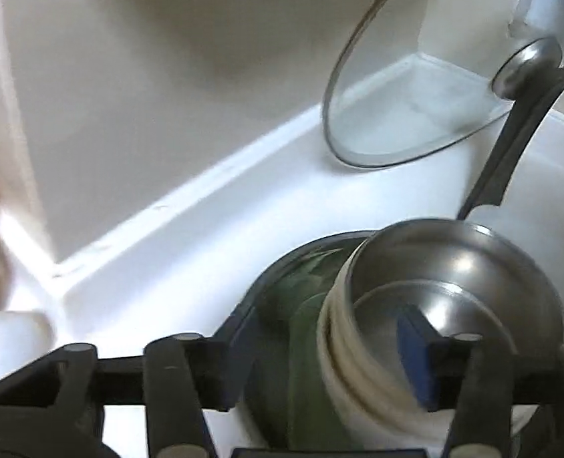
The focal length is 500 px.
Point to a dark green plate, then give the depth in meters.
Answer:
(295,305), 0.310 meters

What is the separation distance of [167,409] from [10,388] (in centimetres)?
3.1

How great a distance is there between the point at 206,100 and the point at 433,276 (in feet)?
0.57

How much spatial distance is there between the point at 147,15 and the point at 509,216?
0.36m

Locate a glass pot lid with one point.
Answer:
[483,25]

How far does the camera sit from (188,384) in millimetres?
84

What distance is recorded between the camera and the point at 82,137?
9.49 inches

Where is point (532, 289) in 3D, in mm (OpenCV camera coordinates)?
(125, 32, 227)

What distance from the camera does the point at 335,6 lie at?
1.199 feet

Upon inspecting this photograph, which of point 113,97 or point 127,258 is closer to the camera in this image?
point 113,97

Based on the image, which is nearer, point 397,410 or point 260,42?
point 397,410

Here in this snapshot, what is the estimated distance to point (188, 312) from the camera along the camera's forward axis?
32.7 cm

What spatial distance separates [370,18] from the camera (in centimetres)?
25.0

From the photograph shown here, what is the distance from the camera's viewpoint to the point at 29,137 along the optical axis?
21.4 centimetres

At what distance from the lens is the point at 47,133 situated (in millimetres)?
222

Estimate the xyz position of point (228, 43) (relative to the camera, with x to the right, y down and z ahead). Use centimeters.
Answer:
(-3.5, -11.4, 29.3)

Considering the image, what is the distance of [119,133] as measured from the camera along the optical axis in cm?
26.1

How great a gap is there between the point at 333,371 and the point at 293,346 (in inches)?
3.13

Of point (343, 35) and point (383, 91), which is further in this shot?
point (383, 91)
